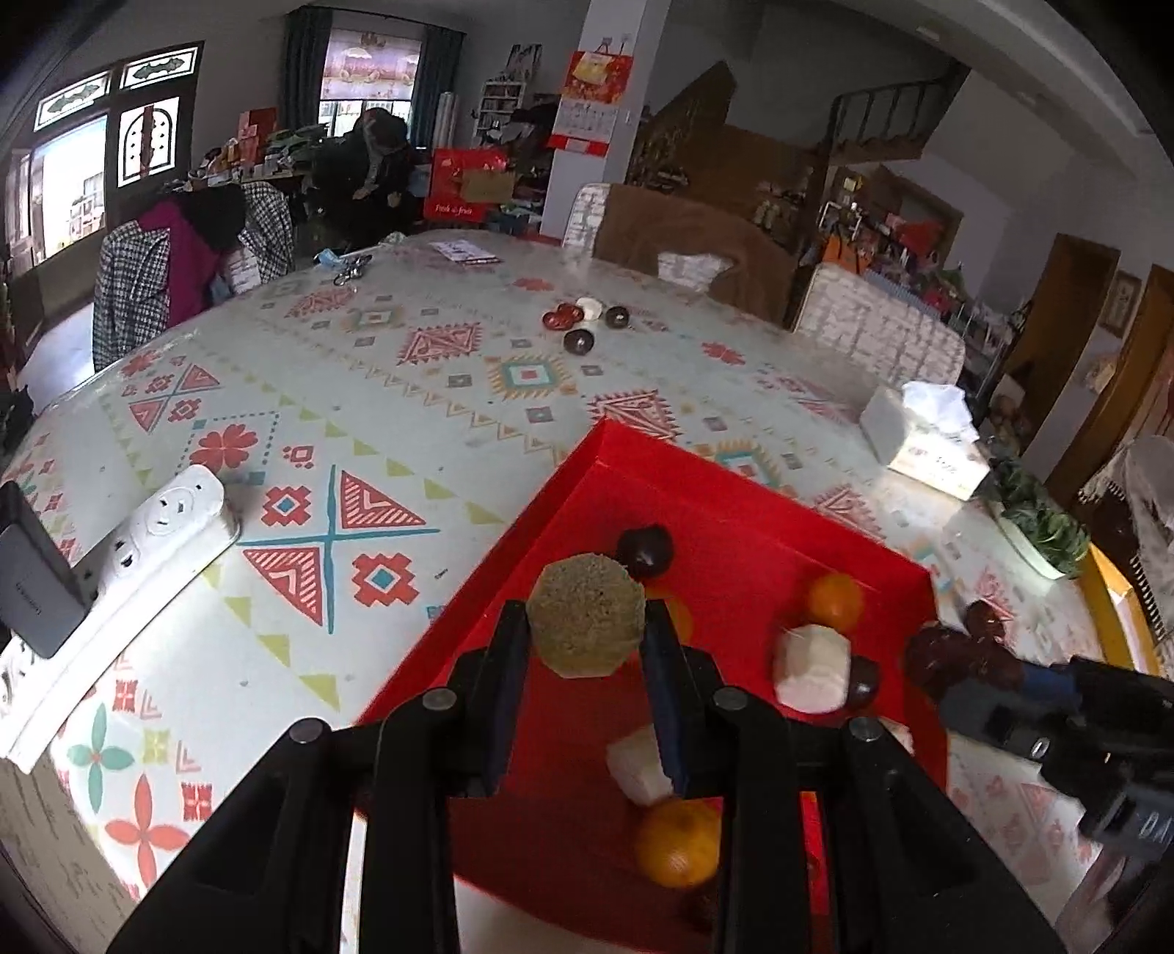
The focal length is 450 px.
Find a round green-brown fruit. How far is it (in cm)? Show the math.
Location: (586, 616)
Edge pixels: (586, 552), (586, 678)
Span in the image = 678 - 552 = 126 px
Actual span ≈ 3.4 cm
Distance = focal length * actual span / span in the image = 450 * 3.4 / 126 = 12.1 cm
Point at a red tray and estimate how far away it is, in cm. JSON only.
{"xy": [734, 488], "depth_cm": 25.4}
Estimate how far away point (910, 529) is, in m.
0.32
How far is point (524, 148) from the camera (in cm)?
211.5
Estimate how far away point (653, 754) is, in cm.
13.5
